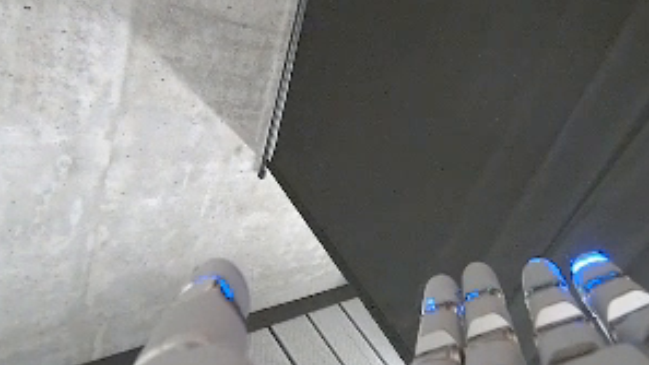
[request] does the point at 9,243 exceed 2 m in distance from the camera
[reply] no
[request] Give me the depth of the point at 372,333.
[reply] around 2.02 m
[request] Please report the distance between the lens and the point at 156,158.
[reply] around 1.25 m
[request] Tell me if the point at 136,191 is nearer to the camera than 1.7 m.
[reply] yes
